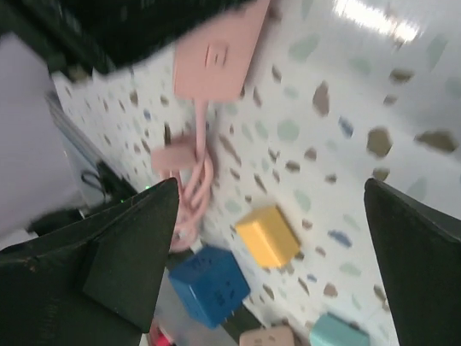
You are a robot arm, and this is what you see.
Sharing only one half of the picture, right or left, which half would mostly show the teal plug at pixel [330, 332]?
right
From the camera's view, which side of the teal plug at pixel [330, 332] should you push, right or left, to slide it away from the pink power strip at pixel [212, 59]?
left
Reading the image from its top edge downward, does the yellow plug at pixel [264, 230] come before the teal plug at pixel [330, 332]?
yes
